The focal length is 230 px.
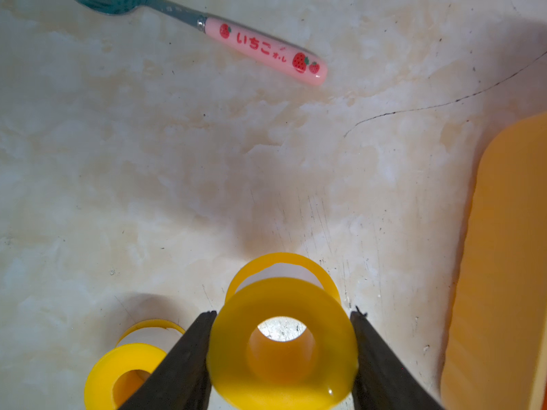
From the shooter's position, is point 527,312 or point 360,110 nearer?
point 527,312

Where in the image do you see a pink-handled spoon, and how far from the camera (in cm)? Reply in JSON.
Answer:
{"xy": [267, 50], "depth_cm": 13.9}

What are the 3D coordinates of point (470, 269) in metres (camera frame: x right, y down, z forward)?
(0.129, 0.039, 0.149)

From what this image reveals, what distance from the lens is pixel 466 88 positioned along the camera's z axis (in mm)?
157

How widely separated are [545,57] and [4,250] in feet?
1.275

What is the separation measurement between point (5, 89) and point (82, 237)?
96 mm

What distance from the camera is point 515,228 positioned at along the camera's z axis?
120mm

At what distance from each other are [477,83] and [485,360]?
167mm

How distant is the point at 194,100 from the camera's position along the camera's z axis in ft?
0.484

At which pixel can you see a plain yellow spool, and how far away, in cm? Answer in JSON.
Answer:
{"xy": [281, 351], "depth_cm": 9.5}

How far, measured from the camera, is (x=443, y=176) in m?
0.161

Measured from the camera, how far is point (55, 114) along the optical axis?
0.144 m

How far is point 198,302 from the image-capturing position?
0.519 ft

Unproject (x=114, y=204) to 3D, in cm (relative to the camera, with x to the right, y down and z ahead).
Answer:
(-10.3, -0.1, 15.0)

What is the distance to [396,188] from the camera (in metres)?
0.160

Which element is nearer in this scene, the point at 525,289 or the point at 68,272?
the point at 525,289

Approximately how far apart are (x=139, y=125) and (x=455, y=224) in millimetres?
227

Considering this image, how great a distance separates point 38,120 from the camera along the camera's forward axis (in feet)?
0.472

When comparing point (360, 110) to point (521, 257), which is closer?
point (521, 257)
